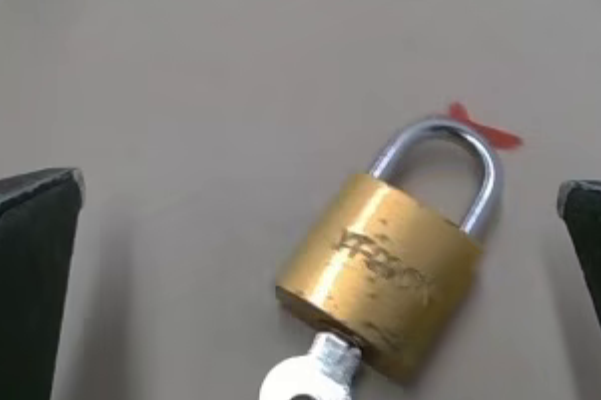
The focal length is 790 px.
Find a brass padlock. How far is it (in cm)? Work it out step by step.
Position in the image: (380, 273)
Edges: (307, 238), (439, 327)
Apparent span = sqrt((439 - 307)**2 + (327 - 238)**2) = 159 px
True span ~ 2.2 cm
Depth = focal length * true span / apparent span = 790 * 2.2 / 159 = 10.9 cm
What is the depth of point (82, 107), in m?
0.134
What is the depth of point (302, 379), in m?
0.112
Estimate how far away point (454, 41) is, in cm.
13.5
